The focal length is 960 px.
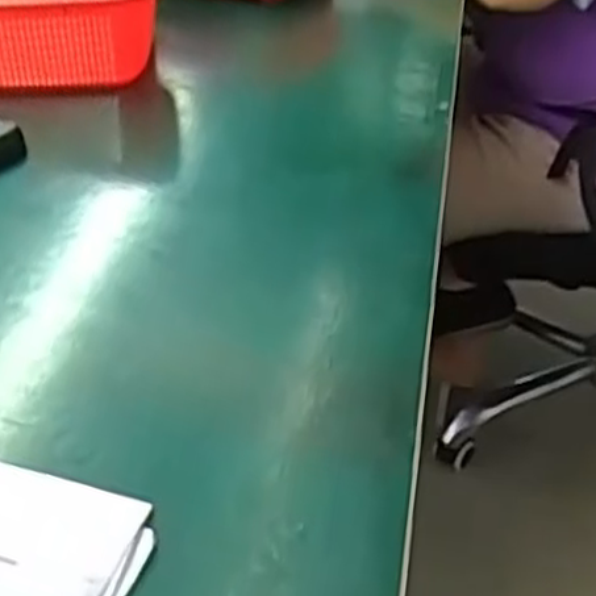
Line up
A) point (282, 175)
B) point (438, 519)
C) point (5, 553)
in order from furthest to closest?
point (438, 519), point (282, 175), point (5, 553)

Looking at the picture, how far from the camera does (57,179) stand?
2.052ft

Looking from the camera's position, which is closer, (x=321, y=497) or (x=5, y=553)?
(x=5, y=553)

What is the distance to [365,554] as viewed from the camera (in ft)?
1.229

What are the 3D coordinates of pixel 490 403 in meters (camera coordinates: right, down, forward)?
(0.282, 0.156, 1.425)

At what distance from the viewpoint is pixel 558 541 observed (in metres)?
1.606

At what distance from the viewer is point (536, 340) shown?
5.013 feet

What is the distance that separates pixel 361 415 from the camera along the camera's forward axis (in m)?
0.439

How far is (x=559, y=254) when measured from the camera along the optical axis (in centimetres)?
118.3

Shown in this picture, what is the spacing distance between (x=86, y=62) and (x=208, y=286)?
27.7 cm

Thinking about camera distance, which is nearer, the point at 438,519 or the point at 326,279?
the point at 326,279

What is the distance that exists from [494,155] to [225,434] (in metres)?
0.805

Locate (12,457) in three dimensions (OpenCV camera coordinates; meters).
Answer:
(-0.126, 0.070, 0.412)

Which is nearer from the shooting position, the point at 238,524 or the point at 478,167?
the point at 238,524

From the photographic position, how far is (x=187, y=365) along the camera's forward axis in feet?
1.518

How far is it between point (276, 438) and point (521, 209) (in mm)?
765

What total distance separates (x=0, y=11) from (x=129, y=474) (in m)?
0.417

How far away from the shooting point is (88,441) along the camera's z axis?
0.421 meters

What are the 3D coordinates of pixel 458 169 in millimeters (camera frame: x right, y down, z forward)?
(181, -144, 1120)

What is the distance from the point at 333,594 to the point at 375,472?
0.066 meters

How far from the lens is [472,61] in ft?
3.578

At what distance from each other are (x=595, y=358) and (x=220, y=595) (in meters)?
1.195

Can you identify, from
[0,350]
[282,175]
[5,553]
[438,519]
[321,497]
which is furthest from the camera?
[438,519]
